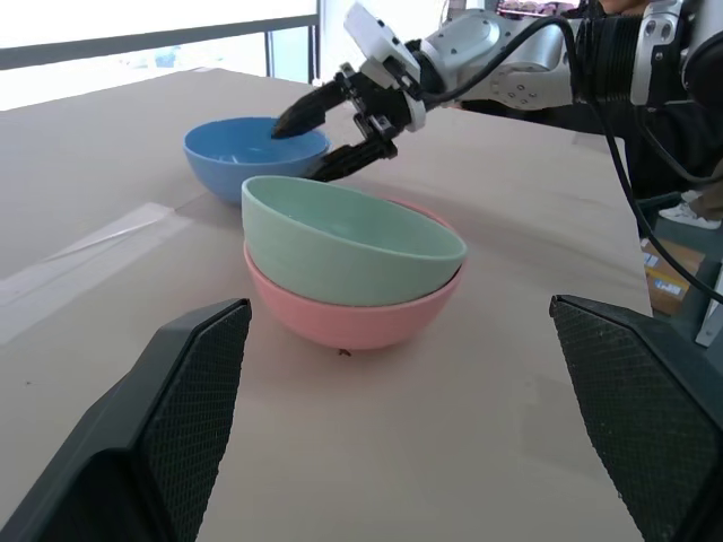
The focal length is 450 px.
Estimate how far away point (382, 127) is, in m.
0.35
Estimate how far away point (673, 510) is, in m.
0.06
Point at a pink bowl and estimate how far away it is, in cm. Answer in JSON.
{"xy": [337, 326], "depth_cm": 23.5}
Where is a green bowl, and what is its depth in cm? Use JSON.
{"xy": [337, 245], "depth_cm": 20.8}
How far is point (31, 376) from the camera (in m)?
0.25
